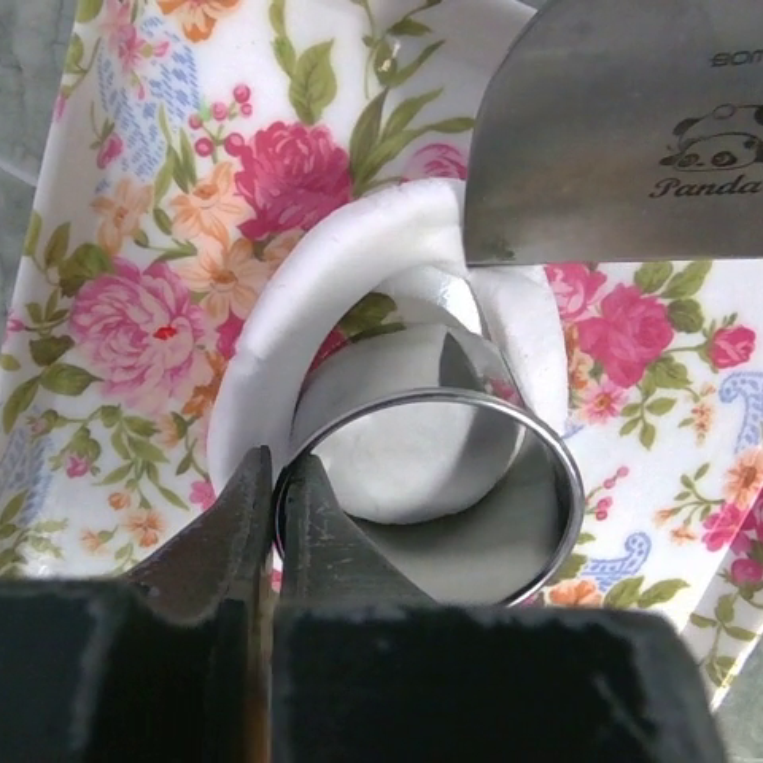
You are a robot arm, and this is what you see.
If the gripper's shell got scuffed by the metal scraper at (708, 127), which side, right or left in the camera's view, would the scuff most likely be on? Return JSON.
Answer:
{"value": "right"}
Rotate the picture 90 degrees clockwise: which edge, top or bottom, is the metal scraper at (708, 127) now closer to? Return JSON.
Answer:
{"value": "bottom"}
